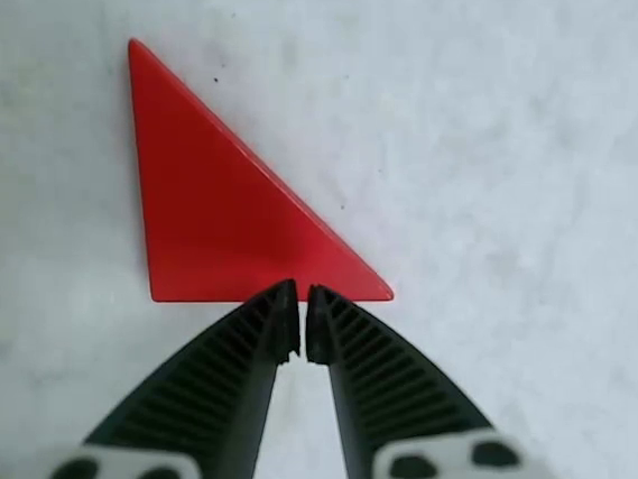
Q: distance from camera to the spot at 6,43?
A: Around 13.5 cm
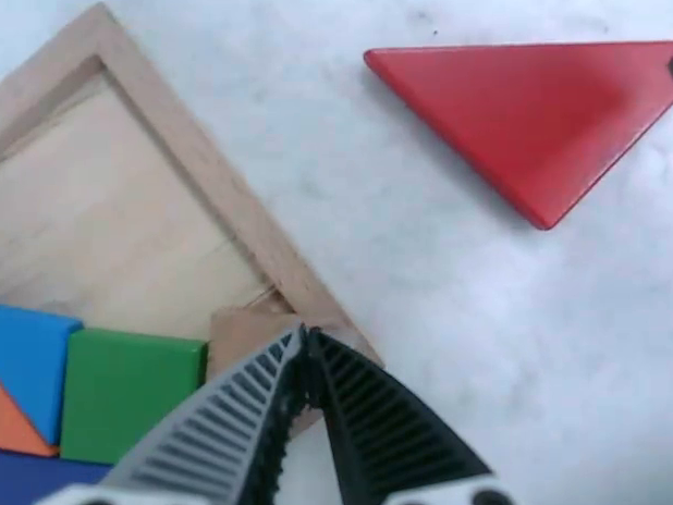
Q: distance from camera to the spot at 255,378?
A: Around 10.6 cm
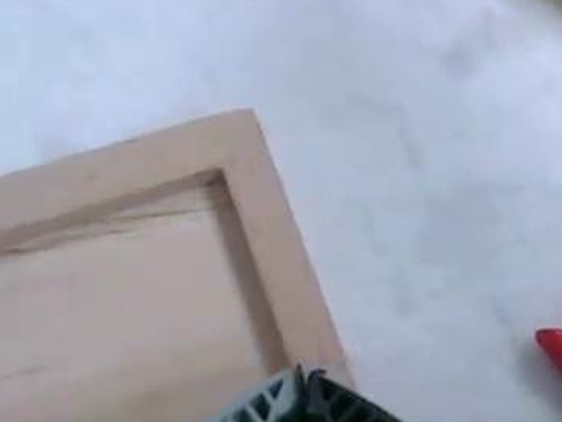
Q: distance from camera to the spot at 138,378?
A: Around 12.9 cm
